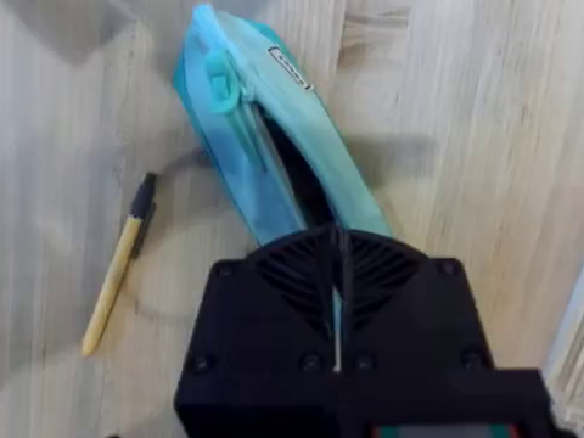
distance from camera to the point at (414, 79)?
=> 0.321 m
Which is further off, the point at (91, 342) or the point at (265, 39)?
=> the point at (91, 342)
Give the depth of the point at (357, 32) relative to the camera.
=> 0.315 m
